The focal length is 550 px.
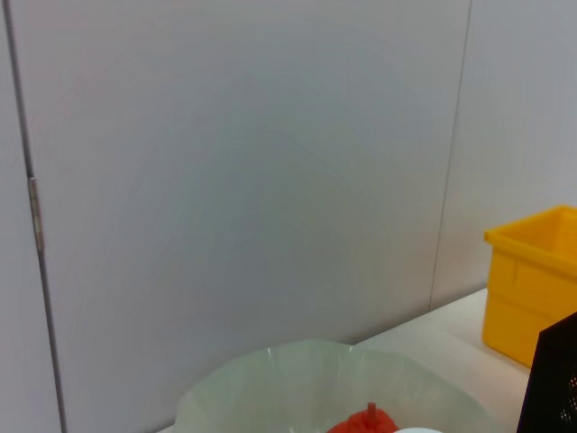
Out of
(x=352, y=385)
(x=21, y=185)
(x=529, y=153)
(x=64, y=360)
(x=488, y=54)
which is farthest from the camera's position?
(x=529, y=153)

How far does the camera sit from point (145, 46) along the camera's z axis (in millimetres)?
340

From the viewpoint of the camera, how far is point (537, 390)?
0.37m

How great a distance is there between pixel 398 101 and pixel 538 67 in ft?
0.72

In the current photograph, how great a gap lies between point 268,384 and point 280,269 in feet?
0.33

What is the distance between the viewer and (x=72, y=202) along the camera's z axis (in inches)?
13.42

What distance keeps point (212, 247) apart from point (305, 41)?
0.17 metres

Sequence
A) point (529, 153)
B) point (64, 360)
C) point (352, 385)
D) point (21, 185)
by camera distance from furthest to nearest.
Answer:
point (529, 153) → point (352, 385) → point (64, 360) → point (21, 185)

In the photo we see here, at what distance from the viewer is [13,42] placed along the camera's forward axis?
29.6 cm

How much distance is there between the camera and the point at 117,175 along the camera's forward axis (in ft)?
1.16

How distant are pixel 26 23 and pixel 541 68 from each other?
1.733 ft

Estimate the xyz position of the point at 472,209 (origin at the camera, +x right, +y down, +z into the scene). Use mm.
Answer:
(211, -10, 612)

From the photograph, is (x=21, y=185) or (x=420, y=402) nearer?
(x=21, y=185)

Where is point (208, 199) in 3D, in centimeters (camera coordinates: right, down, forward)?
(-5.4, -1.4, 40.1)

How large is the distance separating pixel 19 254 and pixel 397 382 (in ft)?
0.90

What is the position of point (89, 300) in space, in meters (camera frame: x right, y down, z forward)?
(-0.128, 0.055, 0.368)

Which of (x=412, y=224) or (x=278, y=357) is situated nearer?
(x=278, y=357)

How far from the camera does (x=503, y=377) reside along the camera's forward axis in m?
0.50

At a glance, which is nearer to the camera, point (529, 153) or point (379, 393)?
point (379, 393)

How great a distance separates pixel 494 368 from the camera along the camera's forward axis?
20.19 inches

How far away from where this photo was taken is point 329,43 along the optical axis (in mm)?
426

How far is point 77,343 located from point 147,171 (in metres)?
0.12

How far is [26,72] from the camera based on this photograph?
30.4 cm
